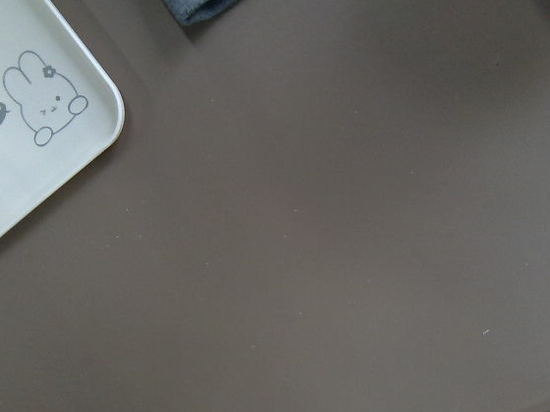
So how far away from us is the spot at pixel (409, 242) in this picture? Tell me briefly. Answer: 34.9 cm from the camera.
does the spot at pixel (426, 103) sit closer to the lens than the spot at pixel (61, 277) does Answer: yes
Compute the depth of the spot at pixel (142, 141) in camera coordinates. Tell me briefly. Answer: Estimated at 36.2 cm.
Work out how far the spot at pixel (268, 68) is from the camera's viewpoint. Tell me briefly. Answer: About 33.6 cm from the camera.
